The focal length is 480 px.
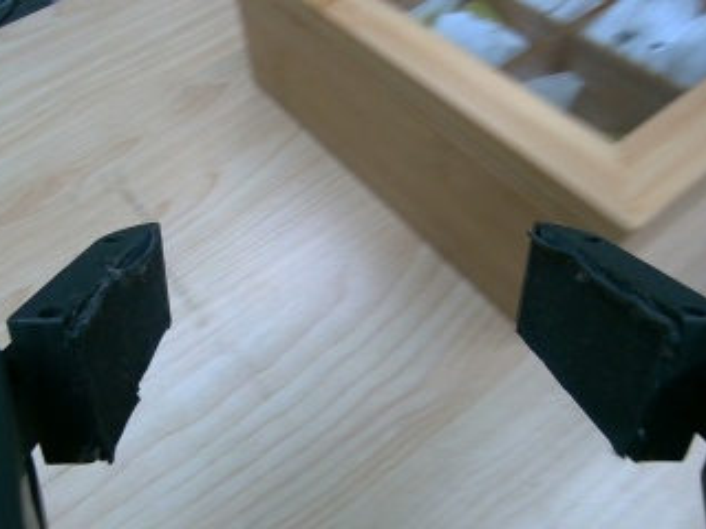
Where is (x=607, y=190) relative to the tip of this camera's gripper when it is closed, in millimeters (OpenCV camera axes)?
(77, -25, 41)

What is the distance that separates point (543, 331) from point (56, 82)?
1.161 feet

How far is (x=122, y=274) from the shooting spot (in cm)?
7.8

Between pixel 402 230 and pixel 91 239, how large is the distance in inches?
6.53

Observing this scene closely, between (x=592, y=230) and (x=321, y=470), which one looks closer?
(x=592, y=230)

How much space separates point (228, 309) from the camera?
0.225 metres

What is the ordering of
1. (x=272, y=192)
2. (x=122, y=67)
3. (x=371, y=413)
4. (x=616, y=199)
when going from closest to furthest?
(x=616, y=199)
(x=371, y=413)
(x=272, y=192)
(x=122, y=67)

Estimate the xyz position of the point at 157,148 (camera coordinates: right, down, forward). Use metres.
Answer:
(-0.118, -0.070, 0.280)

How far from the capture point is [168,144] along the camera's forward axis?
282 mm

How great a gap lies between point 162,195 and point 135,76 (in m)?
0.113

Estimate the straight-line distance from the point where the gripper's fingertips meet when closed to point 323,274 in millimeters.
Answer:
124

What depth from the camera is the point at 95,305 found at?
0.069 m

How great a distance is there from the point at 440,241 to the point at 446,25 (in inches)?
3.84

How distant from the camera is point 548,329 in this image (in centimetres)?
9.6

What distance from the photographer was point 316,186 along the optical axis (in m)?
0.263

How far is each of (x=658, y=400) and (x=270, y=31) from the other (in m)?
0.247

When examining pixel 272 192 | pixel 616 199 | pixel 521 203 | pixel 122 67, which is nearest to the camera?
pixel 616 199

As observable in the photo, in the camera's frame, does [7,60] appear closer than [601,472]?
No

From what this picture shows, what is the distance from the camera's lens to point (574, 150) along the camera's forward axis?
0.160 metres

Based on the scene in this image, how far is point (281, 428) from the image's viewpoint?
0.197 meters

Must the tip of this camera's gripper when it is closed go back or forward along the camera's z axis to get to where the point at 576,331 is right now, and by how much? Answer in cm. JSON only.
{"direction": "back", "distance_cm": 2.3}

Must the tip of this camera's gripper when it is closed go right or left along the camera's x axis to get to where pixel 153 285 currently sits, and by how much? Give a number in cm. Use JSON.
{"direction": "left", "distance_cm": 3.9}

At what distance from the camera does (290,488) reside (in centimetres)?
18.6

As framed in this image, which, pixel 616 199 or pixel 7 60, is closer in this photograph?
pixel 616 199

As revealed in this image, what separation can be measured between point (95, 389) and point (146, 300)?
0.022m

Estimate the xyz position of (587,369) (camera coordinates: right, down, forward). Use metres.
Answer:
(0.041, 0.018, 0.087)

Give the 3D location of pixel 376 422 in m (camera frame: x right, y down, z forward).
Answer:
(0.009, 0.065, 0.199)
